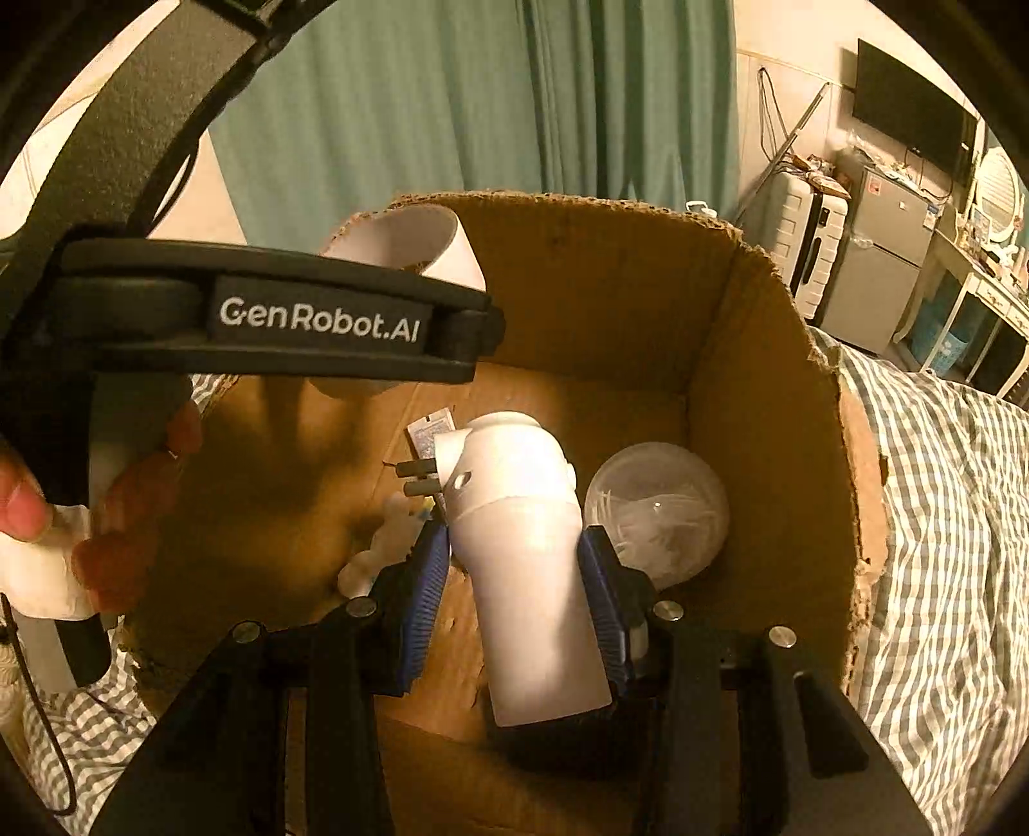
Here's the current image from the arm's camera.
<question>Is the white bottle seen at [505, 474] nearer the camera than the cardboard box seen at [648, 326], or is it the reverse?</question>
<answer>the white bottle</answer>
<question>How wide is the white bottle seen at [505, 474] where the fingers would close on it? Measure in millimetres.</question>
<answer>~29 millimetres</answer>
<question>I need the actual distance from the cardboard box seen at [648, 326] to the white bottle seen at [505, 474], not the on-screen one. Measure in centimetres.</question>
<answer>~18.8 centimetres</answer>
